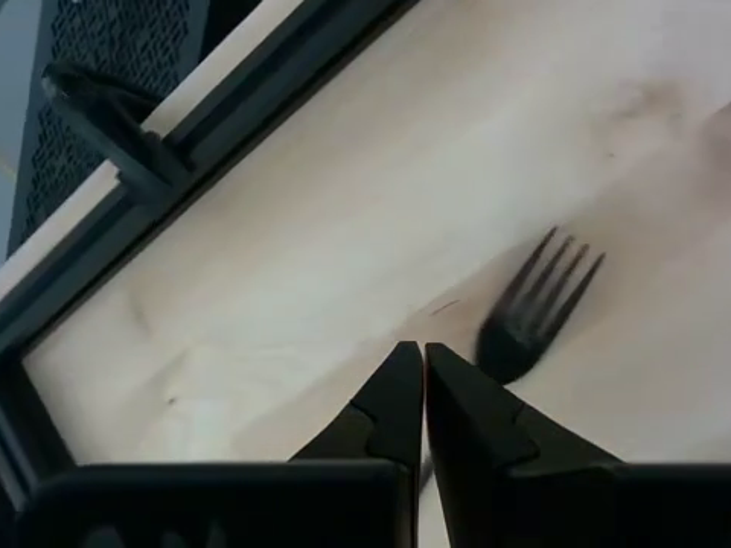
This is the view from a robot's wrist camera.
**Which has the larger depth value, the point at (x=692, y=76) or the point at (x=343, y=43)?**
The point at (x=343, y=43).

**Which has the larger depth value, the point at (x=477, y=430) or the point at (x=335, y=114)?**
The point at (x=335, y=114).

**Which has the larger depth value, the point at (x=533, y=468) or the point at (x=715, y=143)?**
The point at (x=715, y=143).

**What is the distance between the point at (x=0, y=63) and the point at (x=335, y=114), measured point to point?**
172.0 centimeters.

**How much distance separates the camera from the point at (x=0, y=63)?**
144.5 centimeters.

